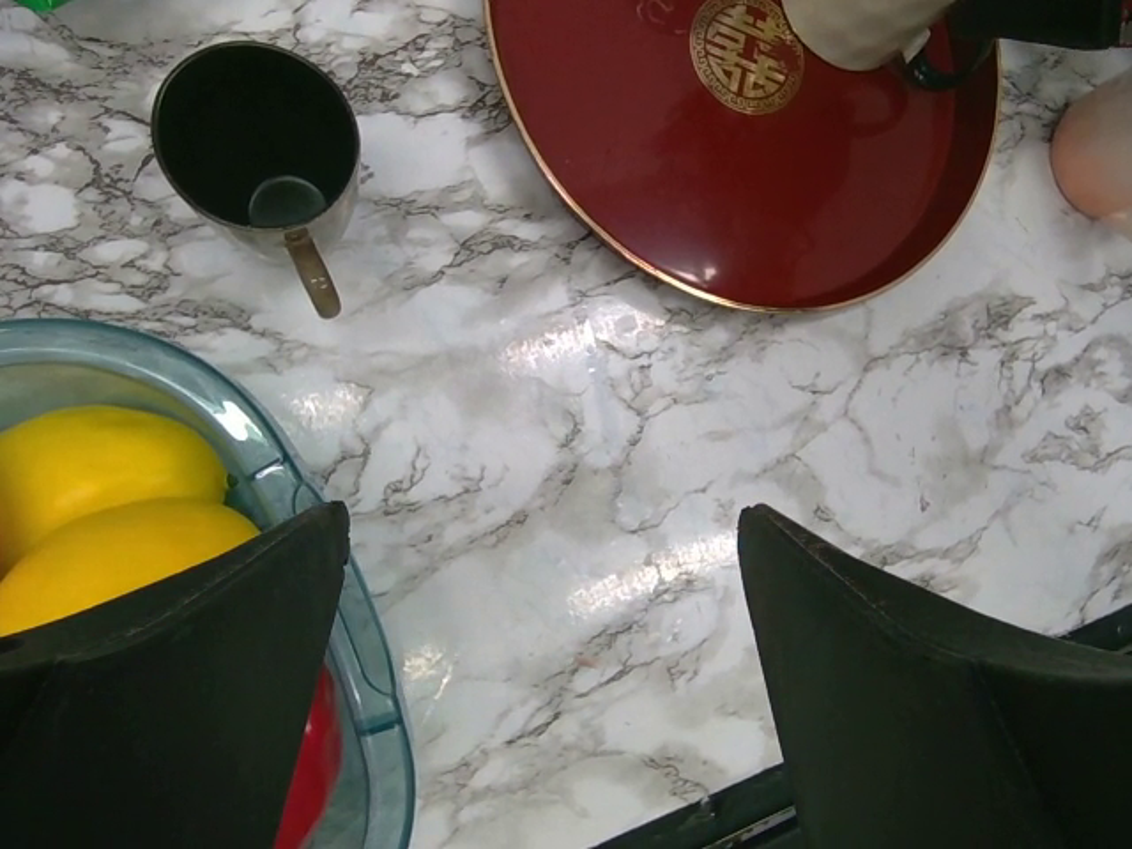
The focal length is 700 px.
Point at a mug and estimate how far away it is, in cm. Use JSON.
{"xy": [257, 142], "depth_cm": 28.3}
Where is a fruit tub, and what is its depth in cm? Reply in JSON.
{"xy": [57, 363], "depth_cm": 22.2}
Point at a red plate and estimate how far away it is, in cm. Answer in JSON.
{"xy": [768, 177], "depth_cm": 38.1}
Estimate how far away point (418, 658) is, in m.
0.328
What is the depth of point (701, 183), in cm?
37.1
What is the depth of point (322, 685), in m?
0.247
